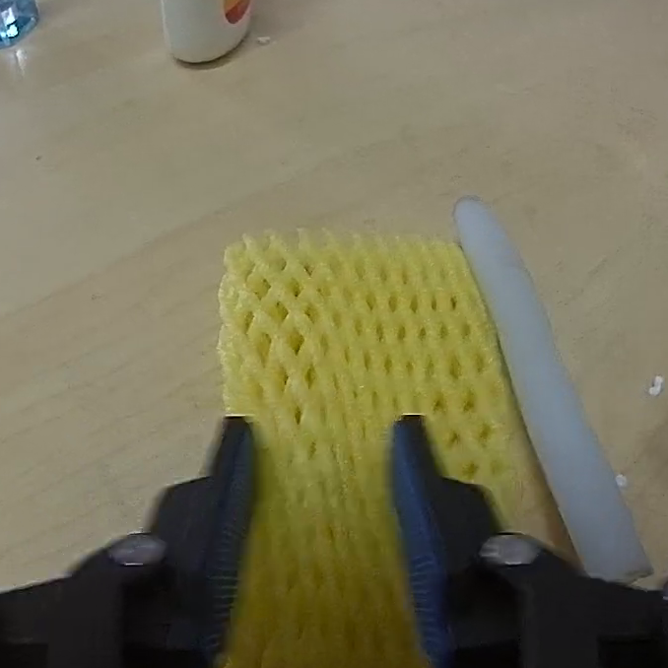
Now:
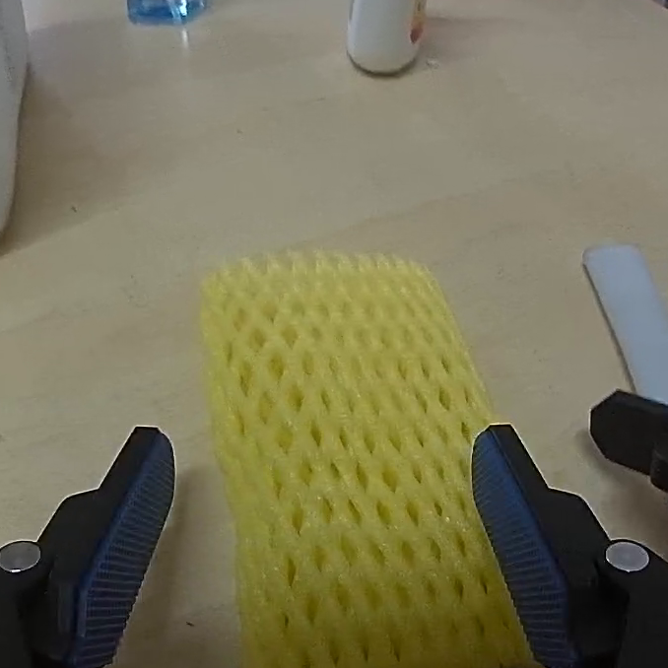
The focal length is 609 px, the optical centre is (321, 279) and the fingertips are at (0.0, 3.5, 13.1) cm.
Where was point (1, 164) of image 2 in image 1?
out of view
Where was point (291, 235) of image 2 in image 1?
[67, 274]
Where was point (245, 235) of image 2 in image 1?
[26, 281]
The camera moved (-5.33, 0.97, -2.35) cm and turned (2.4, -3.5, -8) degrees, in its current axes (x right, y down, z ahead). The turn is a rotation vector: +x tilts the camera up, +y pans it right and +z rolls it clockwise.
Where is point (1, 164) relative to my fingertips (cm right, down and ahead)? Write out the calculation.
In image 1: out of view, so can't triangulate
Estimated depth ≈ 17.8 cm
Right of the camera ≈ -10.5 cm
Down from the camera ≈ -3.8 cm
From the fingertips = (right, down, depth) - fingertips = (-10.5, -3.8, 17.8) - (0.0, 3.5, 13.1) = (-10.5, -7.3, 4.7) cm
Is that point where the fingertips would close? no
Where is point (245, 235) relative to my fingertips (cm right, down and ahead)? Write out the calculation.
In image 1: (26, 281)
Lens distortion: too large to triangulate
Estimated depth ≈ 19.6 cm
Right of the camera = (x - centre x) * depth / focal length = (245 - 321) * 19.6 / 609 = -2.4 cm
Down from the camera = (y - centre y) * depth / focal length = (235 - 279) * 19.6 / 609 = -1.4 cm
From the fingertips = (right, down, depth) - fingertips = (-2.4, -1.4, 19.6) - (0.0, 3.5, 13.1) = (-2.4, -4.9, 6.5) cm
Is that point where the fingertips would close? no
